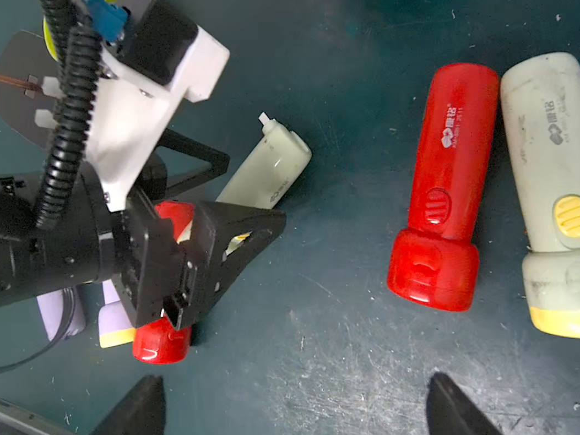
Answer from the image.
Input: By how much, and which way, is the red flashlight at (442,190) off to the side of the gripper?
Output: The left/right displacement of the red flashlight at (442,190) relative to the tool tip is 7.8 cm right.
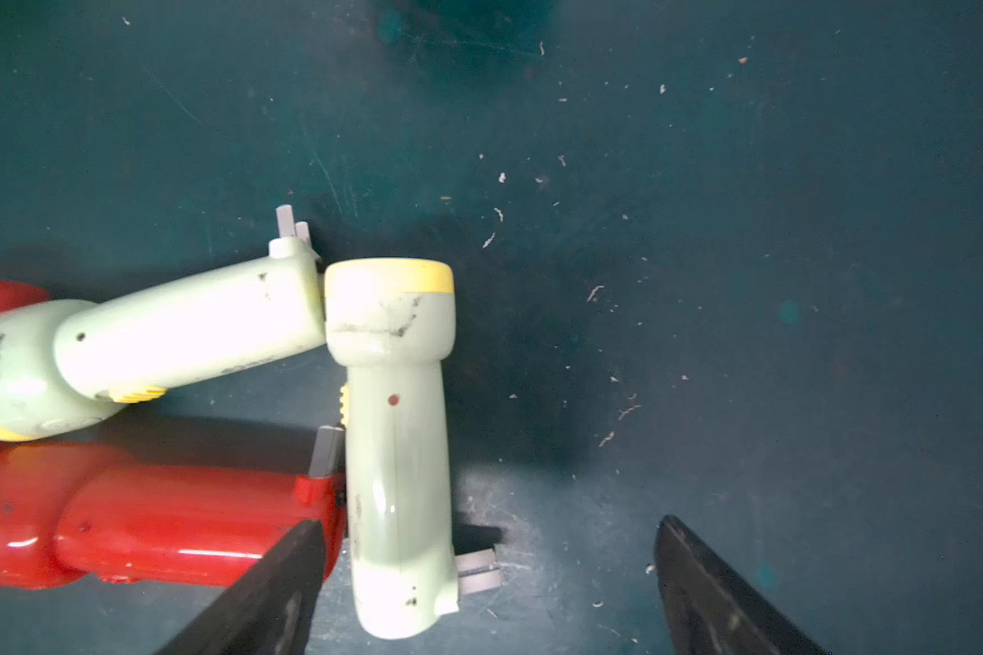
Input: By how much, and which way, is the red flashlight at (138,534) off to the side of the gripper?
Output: The left/right displacement of the red flashlight at (138,534) relative to the tool tip is 12.1 cm left.
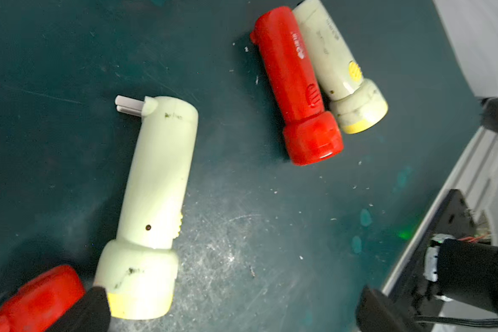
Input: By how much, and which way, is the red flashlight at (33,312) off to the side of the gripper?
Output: The left/right displacement of the red flashlight at (33,312) relative to the tool tip is 9.8 cm left.
